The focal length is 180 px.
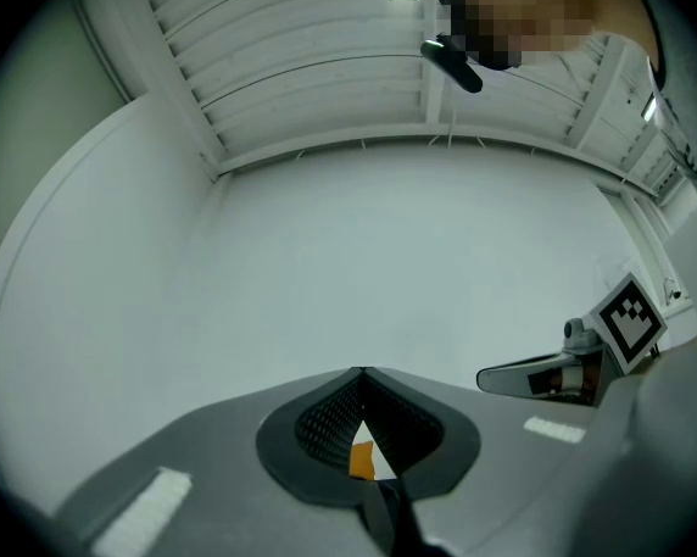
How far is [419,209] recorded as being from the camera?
3.145ft

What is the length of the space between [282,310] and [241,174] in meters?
1.407

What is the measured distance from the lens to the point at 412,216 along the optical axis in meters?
0.941

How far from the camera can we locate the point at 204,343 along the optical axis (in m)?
0.767

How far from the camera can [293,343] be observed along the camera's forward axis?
73.7cm

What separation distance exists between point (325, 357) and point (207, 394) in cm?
60.8

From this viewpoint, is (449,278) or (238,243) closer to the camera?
(449,278)

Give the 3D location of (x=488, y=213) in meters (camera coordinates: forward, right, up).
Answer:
(0.886, 0.814, 0.387)

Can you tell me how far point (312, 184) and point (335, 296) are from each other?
0.833 meters

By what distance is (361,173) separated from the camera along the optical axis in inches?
45.49

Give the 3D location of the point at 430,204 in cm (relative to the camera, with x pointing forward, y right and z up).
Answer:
(96.3, 47.0, 43.3)

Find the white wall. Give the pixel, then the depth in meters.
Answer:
(368, 255), 0.876 meters

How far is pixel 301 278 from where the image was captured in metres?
0.870

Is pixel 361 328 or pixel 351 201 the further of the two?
pixel 351 201

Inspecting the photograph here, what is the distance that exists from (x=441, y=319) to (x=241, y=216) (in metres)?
1.348

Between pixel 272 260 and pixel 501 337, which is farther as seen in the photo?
pixel 272 260

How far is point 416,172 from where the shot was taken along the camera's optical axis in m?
1.102

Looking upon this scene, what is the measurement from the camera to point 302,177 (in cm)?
123.2
